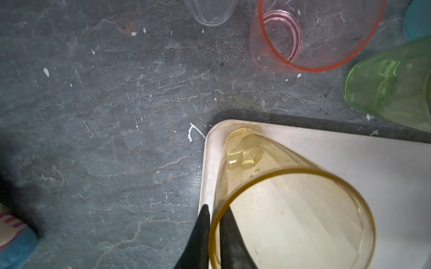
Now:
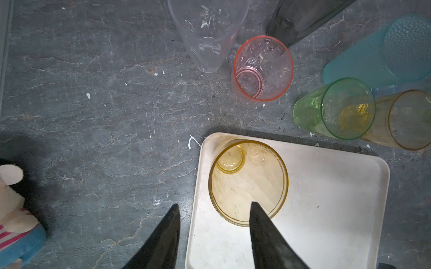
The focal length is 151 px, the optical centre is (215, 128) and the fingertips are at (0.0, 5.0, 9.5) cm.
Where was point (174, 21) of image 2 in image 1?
out of view
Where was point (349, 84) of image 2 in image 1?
out of view
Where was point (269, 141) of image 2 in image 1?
[304, 129]
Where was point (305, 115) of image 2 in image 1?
[368, 91]
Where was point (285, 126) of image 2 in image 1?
[330, 106]
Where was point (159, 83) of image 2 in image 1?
[141, 47]
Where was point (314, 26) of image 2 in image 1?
out of view
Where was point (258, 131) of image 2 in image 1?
[287, 115]
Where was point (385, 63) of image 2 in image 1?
out of view
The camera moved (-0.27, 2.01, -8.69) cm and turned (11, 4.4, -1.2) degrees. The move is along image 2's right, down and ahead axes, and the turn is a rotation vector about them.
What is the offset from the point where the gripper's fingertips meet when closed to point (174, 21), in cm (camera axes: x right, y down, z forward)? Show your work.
Match in image 1: out of view, so can't triangulate
Estimated depth ≈ 15.6 cm
Right of the camera ≈ -4.3 cm
Down from the camera ≈ -10.4 cm
From the fingertips = (right, down, depth) − fingertips = (-4.3, -10.4, 15.6) − (0.0, 5.0, 9.5) = (-4.3, -15.4, 6.1) cm
Between the fingers? no
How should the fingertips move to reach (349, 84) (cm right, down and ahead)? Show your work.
Match in image 1: out of view, so can't triangulate
Estimated depth ≈ 21.8 cm
Right of the camera ≈ 19.5 cm
Down from the camera ≈ -6.0 cm
From the fingertips = (right, down, depth) − fingertips = (19.5, -6.0, 21.8) − (0.0, 5.0, 9.5) = (19.5, -11.0, 12.3) cm
Between the fingers? no
